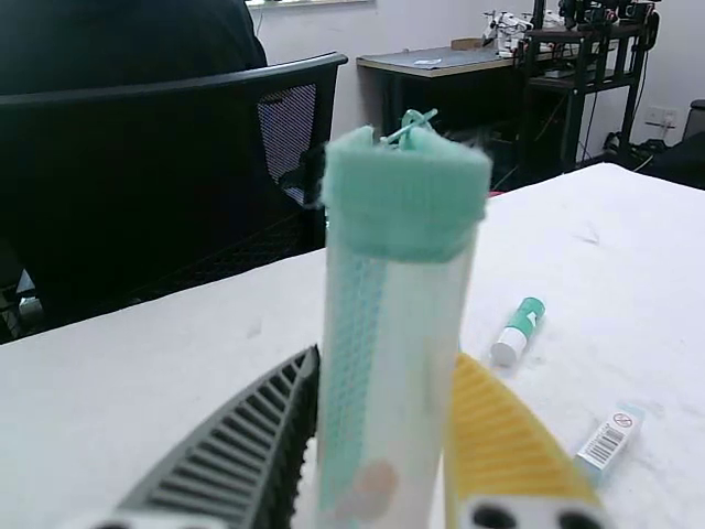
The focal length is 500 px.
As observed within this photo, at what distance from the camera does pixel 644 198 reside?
63.3 cm

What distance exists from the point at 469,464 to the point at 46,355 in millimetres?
458

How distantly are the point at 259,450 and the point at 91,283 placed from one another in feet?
2.256

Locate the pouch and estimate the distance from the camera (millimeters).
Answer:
(401, 254), 91 millimeters

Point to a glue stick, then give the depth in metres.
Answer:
(518,327), 0.391 metres

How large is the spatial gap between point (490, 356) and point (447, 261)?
1.052 ft

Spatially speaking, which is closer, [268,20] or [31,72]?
[31,72]

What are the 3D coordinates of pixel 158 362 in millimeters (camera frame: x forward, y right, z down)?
(423, -164, 82)

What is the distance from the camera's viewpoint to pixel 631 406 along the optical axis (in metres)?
0.330

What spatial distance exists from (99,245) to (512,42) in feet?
7.041

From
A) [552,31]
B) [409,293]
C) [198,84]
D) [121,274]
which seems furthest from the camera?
[552,31]

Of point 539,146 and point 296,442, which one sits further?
point 539,146

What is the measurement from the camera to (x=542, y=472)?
9.4cm

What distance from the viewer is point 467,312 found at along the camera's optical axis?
0.448 m

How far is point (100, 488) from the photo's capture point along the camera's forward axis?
0.313 metres

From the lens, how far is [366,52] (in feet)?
8.588

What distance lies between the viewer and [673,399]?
33.3 centimetres

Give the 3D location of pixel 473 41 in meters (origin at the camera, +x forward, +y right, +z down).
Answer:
(2.576, 0.625, -1.152)

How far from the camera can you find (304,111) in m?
0.706

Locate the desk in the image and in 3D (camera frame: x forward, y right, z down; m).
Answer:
(144, 375), at (0.410, -0.170, 0.091)
